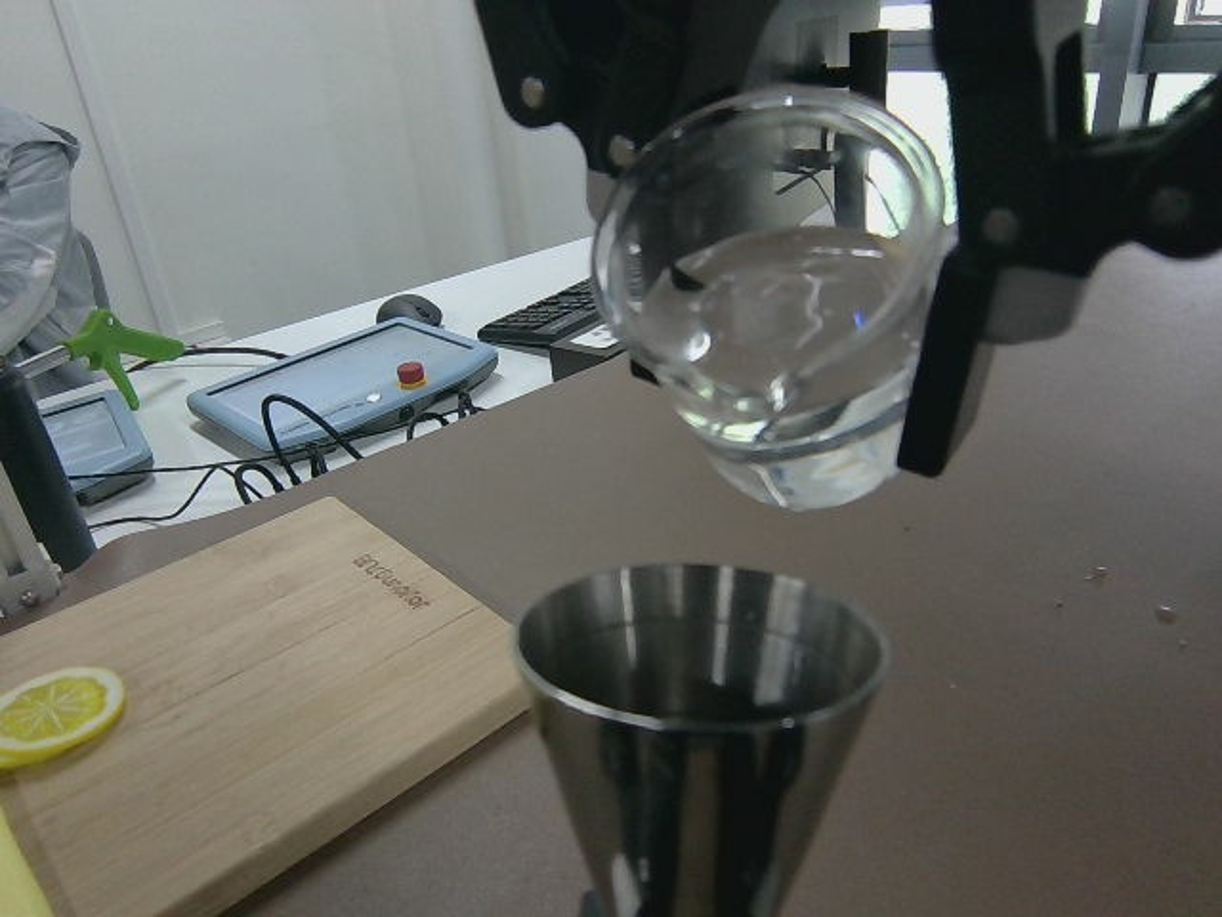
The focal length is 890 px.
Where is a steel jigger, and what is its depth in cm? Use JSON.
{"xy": [699, 705], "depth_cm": 13.3}
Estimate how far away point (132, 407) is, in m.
1.032
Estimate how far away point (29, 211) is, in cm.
111.3
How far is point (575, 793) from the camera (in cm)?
10.6
